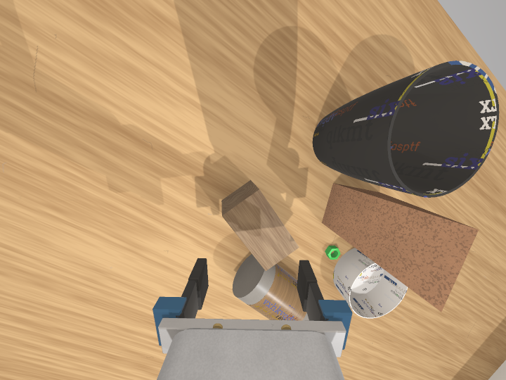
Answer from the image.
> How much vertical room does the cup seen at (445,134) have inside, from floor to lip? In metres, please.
0.111
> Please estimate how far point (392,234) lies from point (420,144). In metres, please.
0.087
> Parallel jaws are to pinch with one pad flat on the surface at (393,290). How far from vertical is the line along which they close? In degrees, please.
87
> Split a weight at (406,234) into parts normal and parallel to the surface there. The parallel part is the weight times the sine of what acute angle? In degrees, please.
90
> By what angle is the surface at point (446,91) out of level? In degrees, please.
89
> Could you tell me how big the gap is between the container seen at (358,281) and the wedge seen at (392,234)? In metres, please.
0.025
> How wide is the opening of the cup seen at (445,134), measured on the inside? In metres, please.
0.078
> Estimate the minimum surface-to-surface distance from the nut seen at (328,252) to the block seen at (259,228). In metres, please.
0.072
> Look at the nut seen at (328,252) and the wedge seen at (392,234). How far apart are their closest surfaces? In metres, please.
0.029
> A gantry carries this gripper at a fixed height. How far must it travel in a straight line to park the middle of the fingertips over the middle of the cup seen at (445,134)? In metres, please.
0.156
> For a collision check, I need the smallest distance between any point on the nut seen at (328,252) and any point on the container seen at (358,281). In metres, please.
0.011
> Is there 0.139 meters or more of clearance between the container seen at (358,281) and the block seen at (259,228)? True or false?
false
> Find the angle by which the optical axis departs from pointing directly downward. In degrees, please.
16
